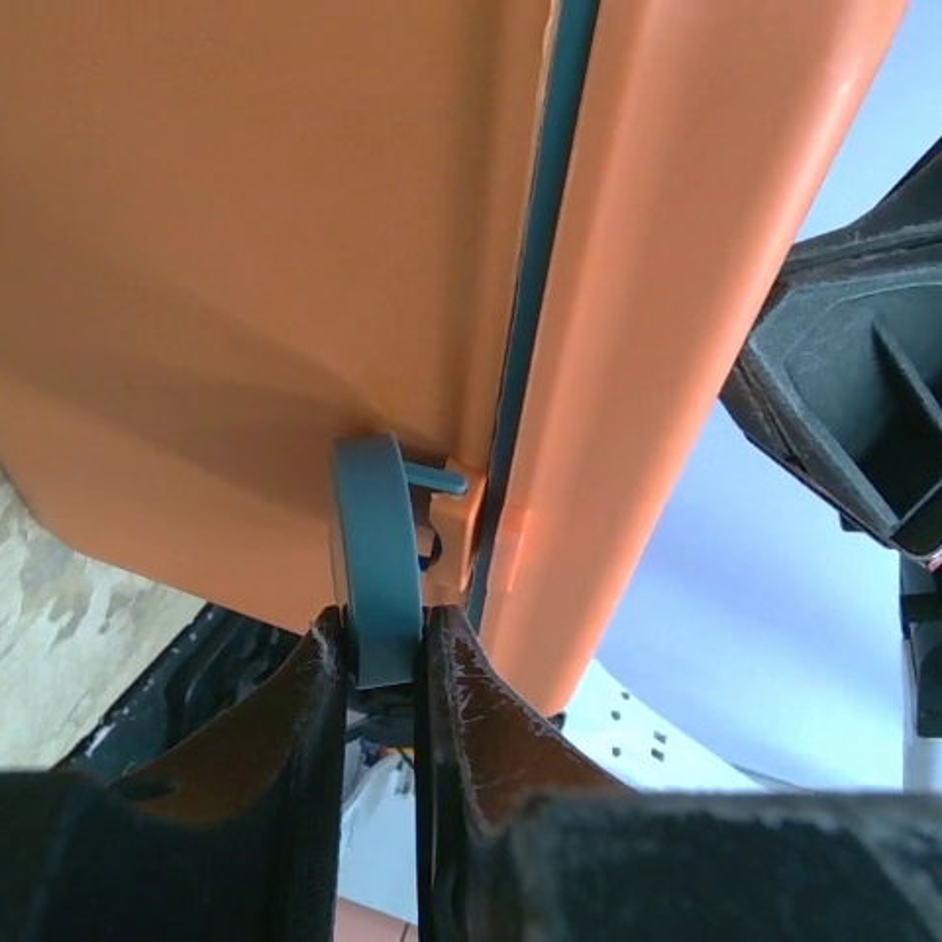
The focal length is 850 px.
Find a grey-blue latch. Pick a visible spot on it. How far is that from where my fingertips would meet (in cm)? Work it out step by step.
Where the fingertips would meet: at (401, 622), depth ≈ 14.8 cm
Grey-blue latch: at (373, 558), depth ≈ 12.1 cm
Forward = object depth − fingertip depth = 12.1 − 14.8 = -2.7 cm
Right of the fingertips ≈ -0.3 cm
Down from the fingertips ≈ -1.4 cm
Total distance = √(forward² + right² + down²) = √((-2.7)² + (-0.3)² + (-1.4)²) = 3.1 cm
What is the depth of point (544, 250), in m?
0.101
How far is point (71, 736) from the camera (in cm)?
29.7
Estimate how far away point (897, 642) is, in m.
0.693
